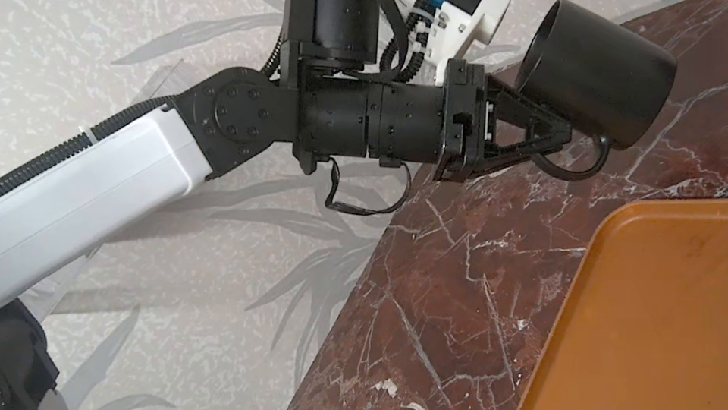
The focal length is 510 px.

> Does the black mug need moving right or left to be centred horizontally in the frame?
Left.
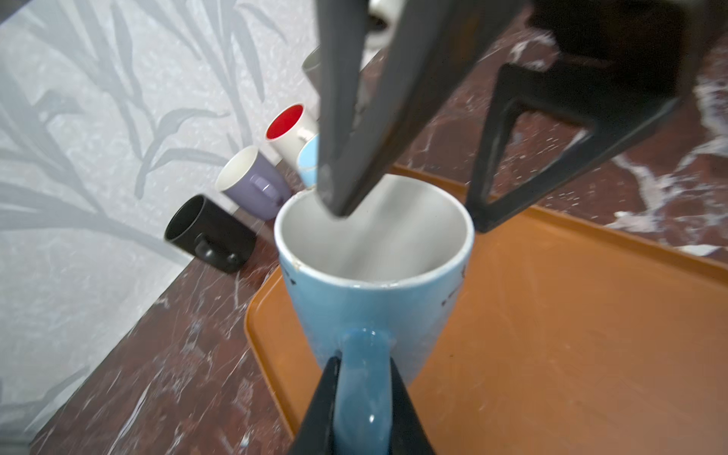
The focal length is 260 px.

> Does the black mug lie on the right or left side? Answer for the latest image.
Left.
